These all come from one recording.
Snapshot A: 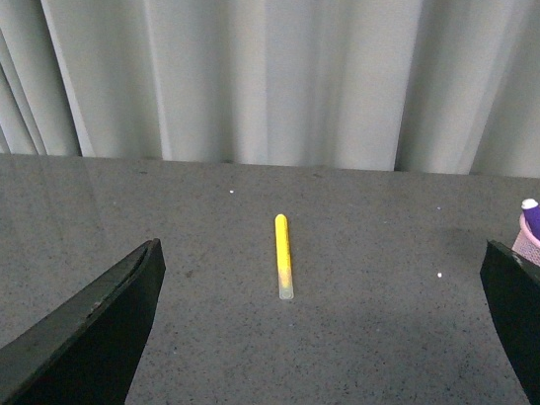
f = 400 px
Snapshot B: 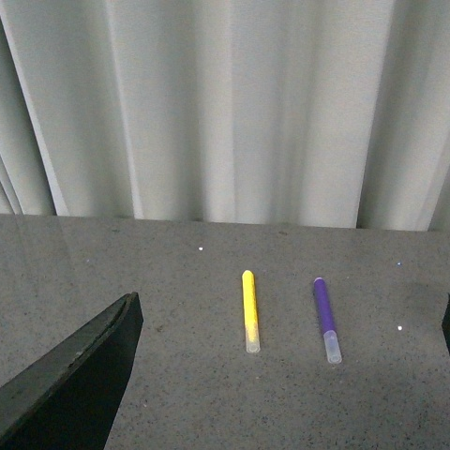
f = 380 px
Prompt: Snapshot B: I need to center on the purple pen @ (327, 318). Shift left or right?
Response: Going by the photo, right.

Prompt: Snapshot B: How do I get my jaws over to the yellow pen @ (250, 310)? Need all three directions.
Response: It's 1 centimetre to the left, 25 centimetres down and 28 centimetres forward.

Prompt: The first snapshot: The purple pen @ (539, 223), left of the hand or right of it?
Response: Pretty sure it's right.

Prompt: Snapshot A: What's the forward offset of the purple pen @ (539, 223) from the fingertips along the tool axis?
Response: I'd say 24 centimetres.

